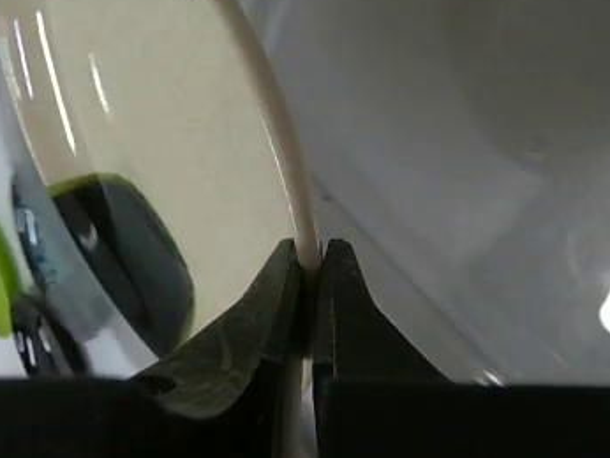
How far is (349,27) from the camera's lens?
274 millimetres

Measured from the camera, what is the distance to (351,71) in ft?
0.925

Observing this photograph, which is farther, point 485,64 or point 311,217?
point 485,64

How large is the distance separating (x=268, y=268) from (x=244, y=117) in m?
0.044

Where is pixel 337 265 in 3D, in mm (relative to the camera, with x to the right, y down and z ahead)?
(6, 6, 123)

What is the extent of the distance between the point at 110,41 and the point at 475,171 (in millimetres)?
135

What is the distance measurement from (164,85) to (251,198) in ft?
0.129

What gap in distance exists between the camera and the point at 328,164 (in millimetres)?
312

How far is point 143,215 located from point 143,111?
0.133 ft

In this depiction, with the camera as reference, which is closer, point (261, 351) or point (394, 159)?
point (261, 351)

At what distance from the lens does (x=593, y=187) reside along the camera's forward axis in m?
0.217

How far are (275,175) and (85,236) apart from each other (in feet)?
0.383

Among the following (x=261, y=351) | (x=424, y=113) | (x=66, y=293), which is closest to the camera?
(x=261, y=351)

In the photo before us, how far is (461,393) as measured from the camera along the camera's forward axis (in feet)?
0.112

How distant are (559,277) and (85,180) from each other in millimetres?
166

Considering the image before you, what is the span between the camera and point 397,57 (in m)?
0.261

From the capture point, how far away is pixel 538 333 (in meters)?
0.254

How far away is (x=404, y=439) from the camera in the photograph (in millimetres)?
33

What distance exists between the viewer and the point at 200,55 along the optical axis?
157mm

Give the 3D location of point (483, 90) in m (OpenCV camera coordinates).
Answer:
(0.063, -0.048, 0.237)

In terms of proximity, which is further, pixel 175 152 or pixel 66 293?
pixel 66 293

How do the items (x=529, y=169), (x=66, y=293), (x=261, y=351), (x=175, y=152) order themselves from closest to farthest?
(x=261, y=351), (x=175, y=152), (x=529, y=169), (x=66, y=293)

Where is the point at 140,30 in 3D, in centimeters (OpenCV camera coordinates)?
(-4.2, -5.1, 17.6)
